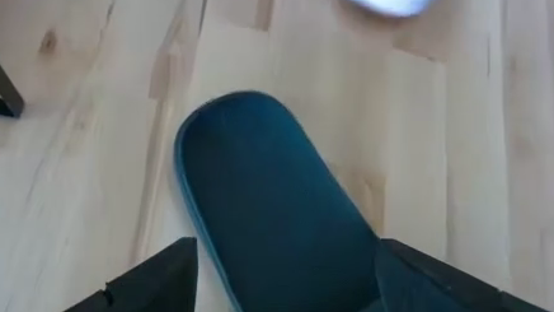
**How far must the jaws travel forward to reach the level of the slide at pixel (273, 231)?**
9.5 centimetres

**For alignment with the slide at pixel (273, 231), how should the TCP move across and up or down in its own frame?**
right: 0.1 centimetres; down: 4.0 centimetres

